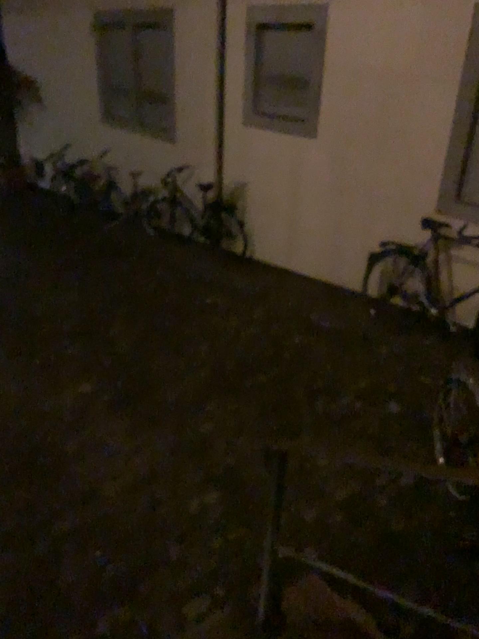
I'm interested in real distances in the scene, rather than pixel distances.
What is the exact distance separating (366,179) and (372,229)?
453mm

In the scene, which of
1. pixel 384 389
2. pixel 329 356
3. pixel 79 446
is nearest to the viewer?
pixel 79 446

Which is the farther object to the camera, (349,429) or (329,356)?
(329,356)

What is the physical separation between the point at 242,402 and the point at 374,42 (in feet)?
10.4

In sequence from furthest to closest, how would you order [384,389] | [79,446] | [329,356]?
[329,356] → [384,389] → [79,446]

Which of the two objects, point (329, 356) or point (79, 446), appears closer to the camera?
point (79, 446)

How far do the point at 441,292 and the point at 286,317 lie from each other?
1.36 meters

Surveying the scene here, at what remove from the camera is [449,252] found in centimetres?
452

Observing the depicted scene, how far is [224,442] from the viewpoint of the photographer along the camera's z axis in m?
3.32

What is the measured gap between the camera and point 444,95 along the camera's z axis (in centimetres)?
418

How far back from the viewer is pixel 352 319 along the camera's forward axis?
4.85 metres

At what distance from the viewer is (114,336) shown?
4.59 m

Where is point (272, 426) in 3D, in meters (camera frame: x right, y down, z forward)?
(0.21, 0.73, 3.45)

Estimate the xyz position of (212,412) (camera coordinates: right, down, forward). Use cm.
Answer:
(-18, 66, 362)

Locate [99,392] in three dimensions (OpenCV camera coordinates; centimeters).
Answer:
(-98, 56, 384)

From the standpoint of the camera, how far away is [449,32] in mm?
4023

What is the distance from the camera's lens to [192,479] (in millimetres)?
3008

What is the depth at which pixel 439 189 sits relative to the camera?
442cm

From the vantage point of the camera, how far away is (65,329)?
4.71 m

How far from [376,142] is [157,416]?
3.01m

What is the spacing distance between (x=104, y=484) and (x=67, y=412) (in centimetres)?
82

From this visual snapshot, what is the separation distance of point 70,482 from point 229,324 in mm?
2187

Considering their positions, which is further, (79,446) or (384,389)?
(384,389)
